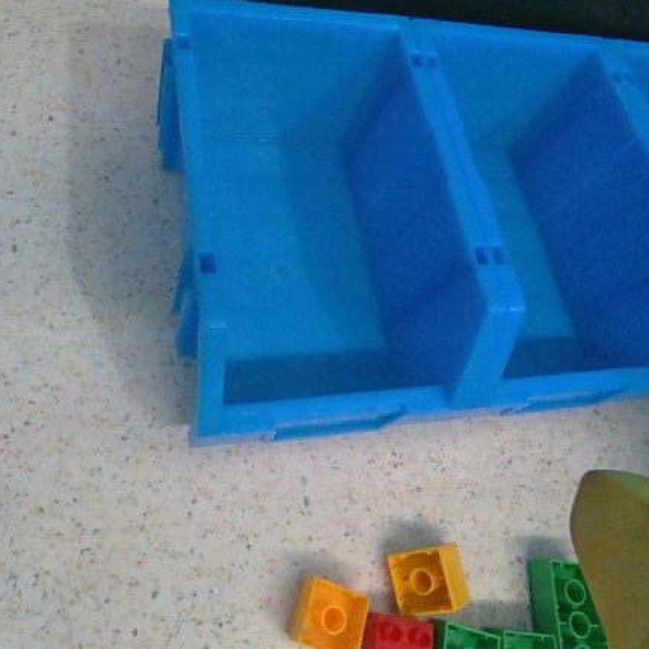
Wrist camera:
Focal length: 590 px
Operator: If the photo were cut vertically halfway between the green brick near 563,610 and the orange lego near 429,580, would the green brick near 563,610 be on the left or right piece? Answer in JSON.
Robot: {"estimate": "right"}
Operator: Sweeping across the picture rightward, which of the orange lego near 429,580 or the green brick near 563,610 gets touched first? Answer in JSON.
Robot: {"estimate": "the orange lego"}
